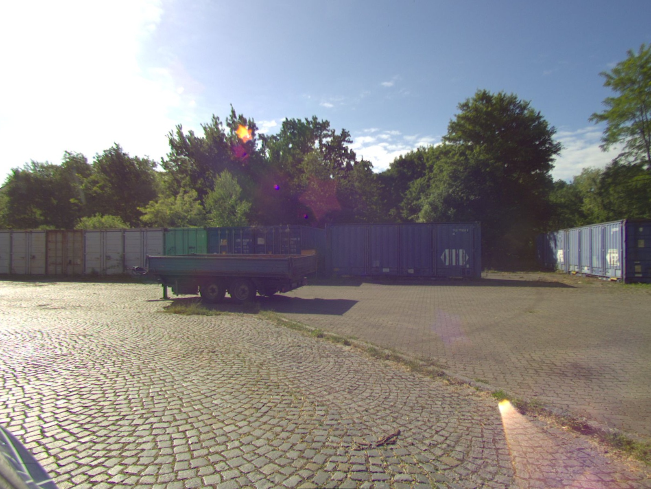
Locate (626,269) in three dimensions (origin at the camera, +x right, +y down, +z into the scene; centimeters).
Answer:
(1227, 97, 1627)

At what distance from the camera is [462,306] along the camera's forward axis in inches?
417

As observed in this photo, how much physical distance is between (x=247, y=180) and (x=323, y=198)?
8.48 m

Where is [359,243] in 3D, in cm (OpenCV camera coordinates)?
(160, -7, 1911)

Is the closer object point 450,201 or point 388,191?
point 450,201

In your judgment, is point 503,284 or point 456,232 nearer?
point 503,284

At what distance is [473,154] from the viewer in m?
30.2

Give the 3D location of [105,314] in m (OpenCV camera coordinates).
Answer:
(-5.31, 1.65, 9.97)

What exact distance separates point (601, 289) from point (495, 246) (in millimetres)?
19745

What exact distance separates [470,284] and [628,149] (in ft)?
76.5

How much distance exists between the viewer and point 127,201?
42.9 m

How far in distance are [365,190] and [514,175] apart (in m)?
15.8

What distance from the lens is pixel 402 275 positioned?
18619 millimetres

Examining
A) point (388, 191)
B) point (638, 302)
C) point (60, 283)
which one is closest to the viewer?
point (638, 302)

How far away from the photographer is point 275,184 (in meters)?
38.8

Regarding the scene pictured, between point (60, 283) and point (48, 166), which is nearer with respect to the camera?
point (60, 283)

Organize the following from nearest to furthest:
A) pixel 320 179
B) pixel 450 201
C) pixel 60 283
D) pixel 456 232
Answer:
pixel 456 232, pixel 60 283, pixel 450 201, pixel 320 179

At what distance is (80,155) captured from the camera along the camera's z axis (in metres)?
51.1

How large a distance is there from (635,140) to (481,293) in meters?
26.3

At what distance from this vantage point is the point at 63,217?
4914cm

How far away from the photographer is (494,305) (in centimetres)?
1054

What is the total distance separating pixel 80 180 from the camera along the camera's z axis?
49492 mm

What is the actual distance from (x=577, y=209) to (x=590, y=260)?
24.9m
